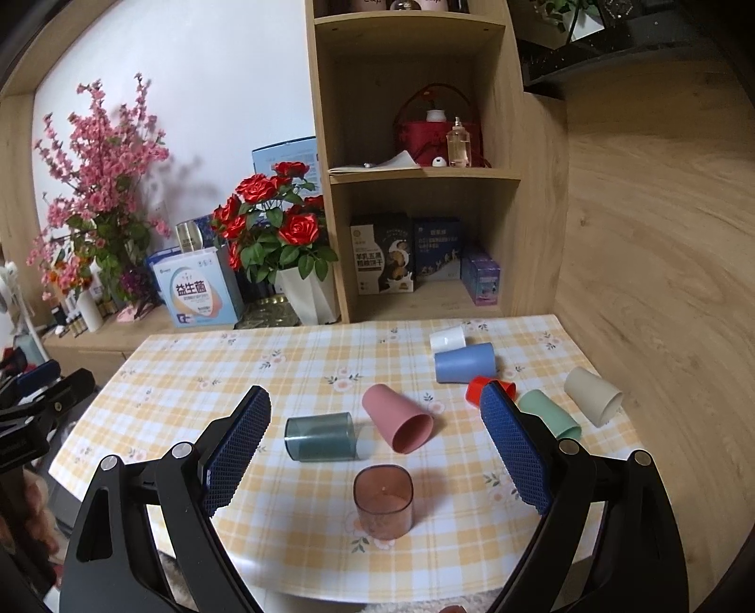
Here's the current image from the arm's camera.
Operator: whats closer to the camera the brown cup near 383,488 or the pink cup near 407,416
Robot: The brown cup is closer.
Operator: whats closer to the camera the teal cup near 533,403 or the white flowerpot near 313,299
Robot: The teal cup is closer.
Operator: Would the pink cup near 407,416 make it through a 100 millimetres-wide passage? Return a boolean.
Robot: true
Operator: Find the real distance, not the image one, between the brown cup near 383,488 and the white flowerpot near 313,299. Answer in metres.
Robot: Approximately 0.503 metres.
